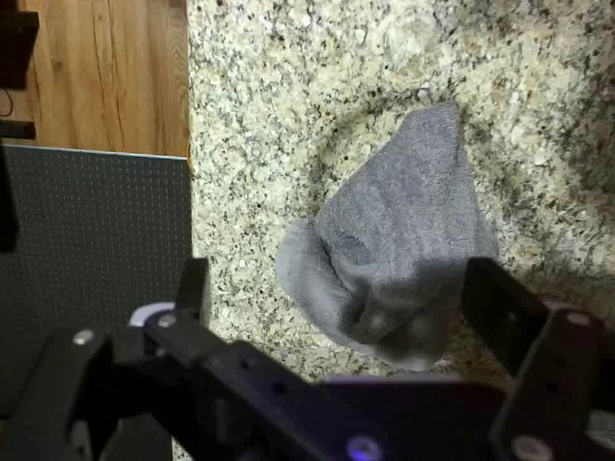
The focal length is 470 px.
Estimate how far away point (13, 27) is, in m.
1.279
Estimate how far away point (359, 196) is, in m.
0.413
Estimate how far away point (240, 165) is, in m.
0.544
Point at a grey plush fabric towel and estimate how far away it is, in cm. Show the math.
Position in the image: (373, 257)
Edges: (323, 331), (473, 189)
Size in the image = sqrt((473 - 323)**2 + (331 - 189)**2) = 207 px
Actual size ~ 18.6 cm
Distance from the camera = focal length * actual size / size in the image = 470 * 18.6 / 207 = 42.2 cm
